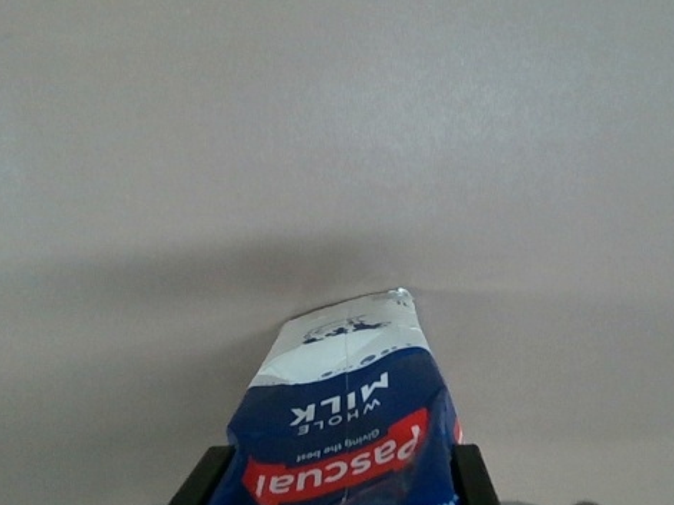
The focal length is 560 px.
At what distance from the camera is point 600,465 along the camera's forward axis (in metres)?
0.312

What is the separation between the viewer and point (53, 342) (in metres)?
0.314

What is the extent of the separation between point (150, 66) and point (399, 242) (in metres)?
0.159

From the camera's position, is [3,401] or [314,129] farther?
[3,401]

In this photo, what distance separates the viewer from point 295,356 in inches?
8.27

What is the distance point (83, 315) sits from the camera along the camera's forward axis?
0.312 metres

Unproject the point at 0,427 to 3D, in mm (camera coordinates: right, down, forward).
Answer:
(-188, 98, 321)

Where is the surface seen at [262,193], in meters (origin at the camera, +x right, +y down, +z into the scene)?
(-0.039, -0.031, 0.300)

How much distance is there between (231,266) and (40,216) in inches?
4.09

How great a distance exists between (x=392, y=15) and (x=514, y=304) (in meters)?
0.168

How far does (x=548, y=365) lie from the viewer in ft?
1.003

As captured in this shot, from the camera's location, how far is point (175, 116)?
11.69 inches

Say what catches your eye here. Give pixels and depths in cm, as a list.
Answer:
- milk (348, 442): 14.2 cm

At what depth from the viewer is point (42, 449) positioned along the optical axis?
322 mm

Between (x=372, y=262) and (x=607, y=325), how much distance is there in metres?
0.138

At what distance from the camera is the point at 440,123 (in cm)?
29.2

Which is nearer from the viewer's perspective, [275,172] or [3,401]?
[275,172]
